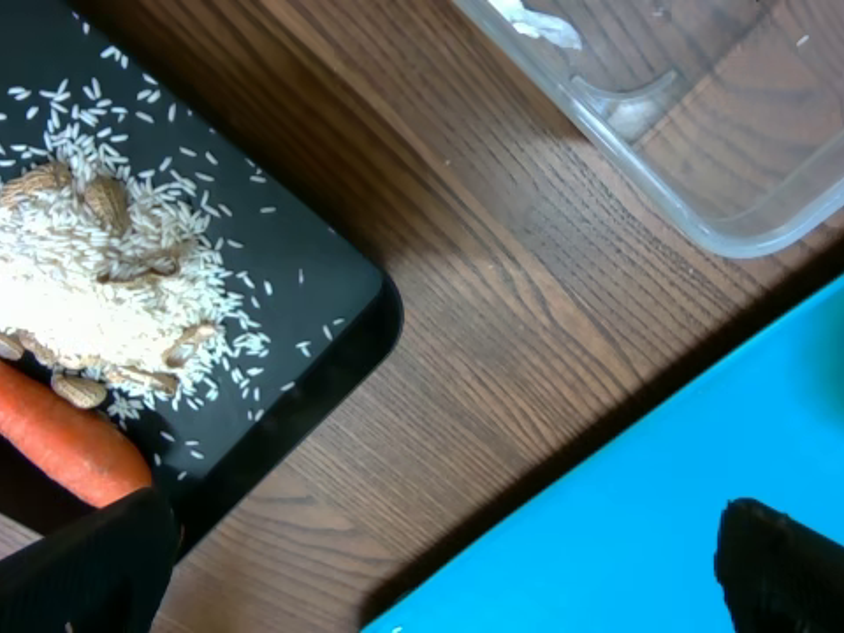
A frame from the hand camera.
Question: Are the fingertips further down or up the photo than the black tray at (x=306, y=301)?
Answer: Down

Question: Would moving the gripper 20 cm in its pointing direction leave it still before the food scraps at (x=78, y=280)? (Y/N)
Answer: N

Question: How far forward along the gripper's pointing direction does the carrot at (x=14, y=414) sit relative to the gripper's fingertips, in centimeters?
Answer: 12.2 cm

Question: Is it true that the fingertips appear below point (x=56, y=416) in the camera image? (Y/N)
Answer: Y

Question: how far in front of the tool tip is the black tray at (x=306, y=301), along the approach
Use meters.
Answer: 0.149 m

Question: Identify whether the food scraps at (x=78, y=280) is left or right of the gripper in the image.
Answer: Left

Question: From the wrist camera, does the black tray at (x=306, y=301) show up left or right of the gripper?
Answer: Left

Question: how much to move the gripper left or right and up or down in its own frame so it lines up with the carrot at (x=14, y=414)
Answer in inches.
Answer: Left 7.1 in, then down 2.7 in

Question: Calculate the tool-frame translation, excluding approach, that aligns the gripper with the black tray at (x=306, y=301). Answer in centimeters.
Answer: Left 6.0 cm, then down 2.8 cm

